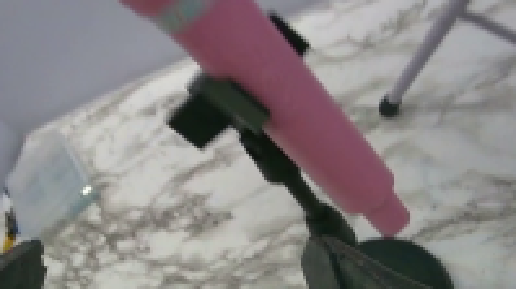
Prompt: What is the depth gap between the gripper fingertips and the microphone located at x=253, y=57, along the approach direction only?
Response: I'd say 0.075 m.

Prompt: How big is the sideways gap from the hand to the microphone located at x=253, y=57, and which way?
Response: 0.028 m right, approximately.

